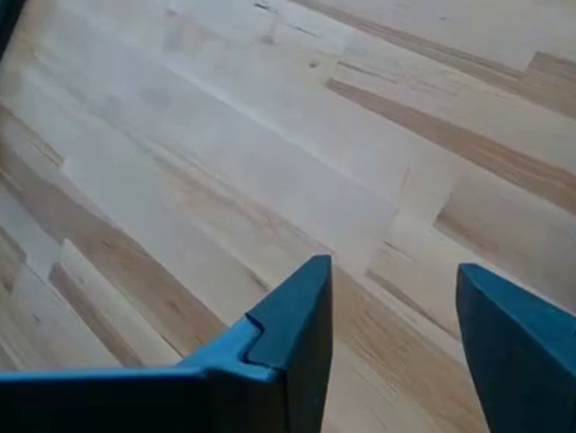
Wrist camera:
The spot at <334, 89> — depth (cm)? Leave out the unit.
32.1
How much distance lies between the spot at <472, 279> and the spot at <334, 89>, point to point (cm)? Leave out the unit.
24.8
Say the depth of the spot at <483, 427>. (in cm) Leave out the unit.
25.0
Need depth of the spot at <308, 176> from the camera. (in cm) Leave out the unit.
32.6
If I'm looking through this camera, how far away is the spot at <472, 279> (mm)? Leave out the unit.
92
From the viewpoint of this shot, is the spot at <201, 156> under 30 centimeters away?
Nope.
